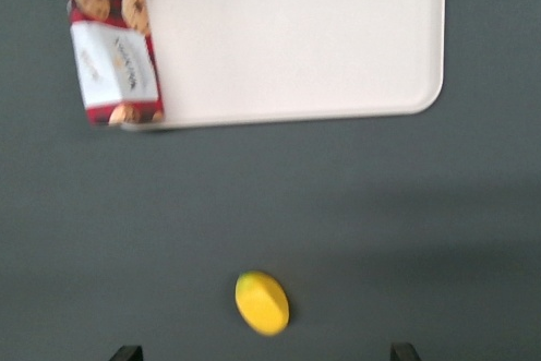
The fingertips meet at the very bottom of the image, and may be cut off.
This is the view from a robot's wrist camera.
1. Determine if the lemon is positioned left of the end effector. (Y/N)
Y
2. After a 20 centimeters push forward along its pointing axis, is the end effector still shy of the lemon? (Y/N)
Y
